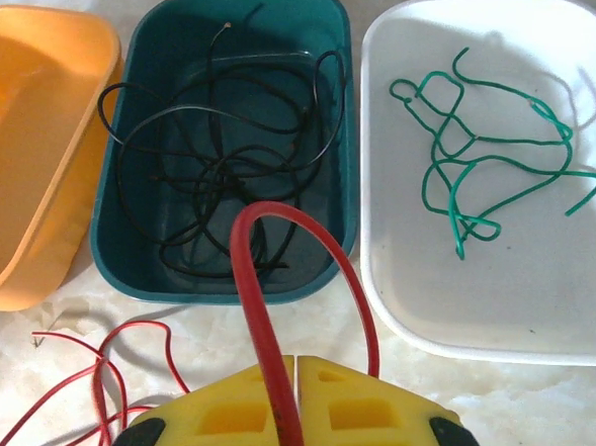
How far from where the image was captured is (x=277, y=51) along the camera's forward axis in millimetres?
349

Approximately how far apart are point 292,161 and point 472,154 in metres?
0.137

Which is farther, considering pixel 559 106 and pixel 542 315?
pixel 559 106

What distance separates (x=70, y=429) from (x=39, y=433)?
2.2 cm

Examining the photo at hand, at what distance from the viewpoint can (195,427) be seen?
0.062 m

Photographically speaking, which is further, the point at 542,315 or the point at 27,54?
the point at 27,54

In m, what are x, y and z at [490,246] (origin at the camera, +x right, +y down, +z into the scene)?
(0.134, 0.016, 0.279)

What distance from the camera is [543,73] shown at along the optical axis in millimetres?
310

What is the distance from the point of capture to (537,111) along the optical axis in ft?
1.001

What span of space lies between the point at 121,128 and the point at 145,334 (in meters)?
0.146

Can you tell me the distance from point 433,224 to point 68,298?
0.915 feet

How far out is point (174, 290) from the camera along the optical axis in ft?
0.937

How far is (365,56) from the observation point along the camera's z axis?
0.269 metres

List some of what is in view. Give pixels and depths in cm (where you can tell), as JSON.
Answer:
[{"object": "white bin", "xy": [411, 293], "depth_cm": 27.4}, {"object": "green cable", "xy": [477, 172]}, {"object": "red cable", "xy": [256, 283]}, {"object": "teal bin", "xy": [129, 253], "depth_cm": 26.6}]

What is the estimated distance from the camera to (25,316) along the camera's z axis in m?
0.296

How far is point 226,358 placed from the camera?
0.272m

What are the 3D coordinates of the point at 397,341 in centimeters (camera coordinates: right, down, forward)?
(6.6, 7.9, 26.6)

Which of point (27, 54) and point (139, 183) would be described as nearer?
point (139, 183)
